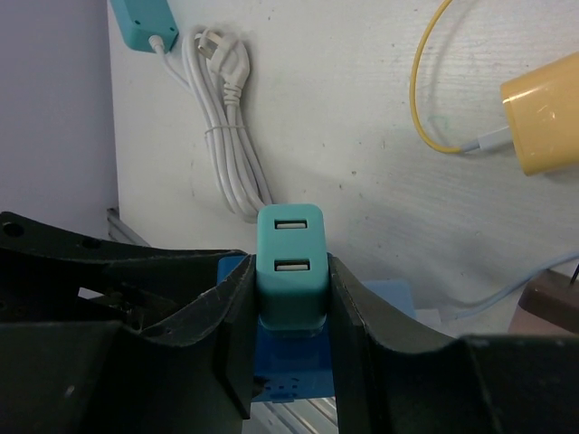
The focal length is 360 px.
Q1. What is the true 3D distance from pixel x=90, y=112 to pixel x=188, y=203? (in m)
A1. Approx. 0.298 m.

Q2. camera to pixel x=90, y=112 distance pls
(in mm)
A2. Approx. 571 mm.

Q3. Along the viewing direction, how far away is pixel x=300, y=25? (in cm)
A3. Approx. 25.5 cm.

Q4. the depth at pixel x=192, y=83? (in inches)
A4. Approx. 11.5 in.

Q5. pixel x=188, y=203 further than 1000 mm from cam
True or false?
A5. False.

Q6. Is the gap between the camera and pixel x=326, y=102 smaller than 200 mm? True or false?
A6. False.

